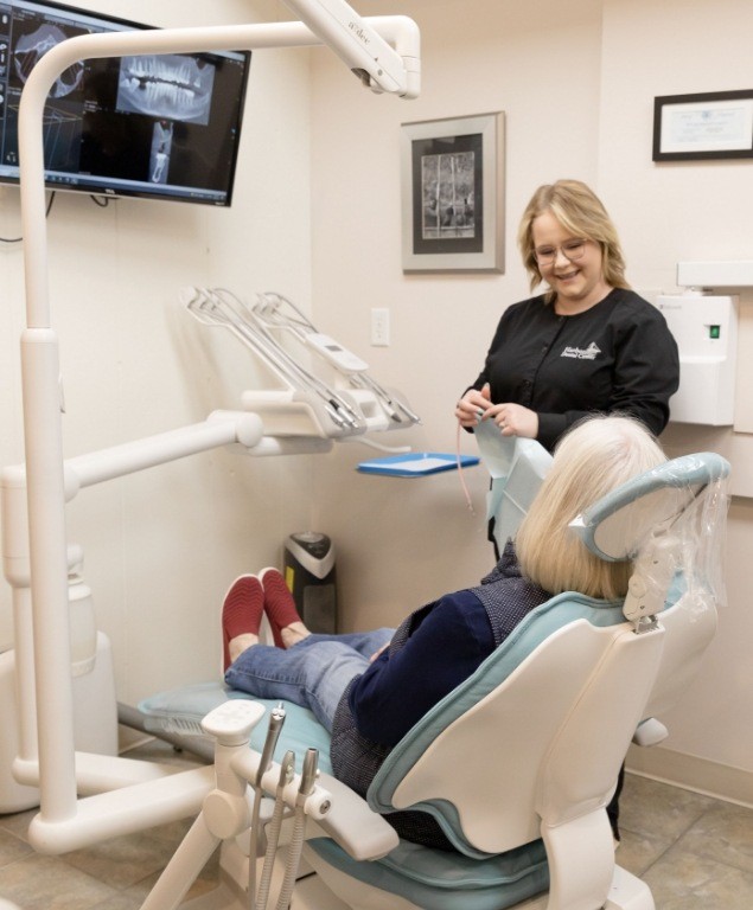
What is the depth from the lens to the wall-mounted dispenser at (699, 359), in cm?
258.0
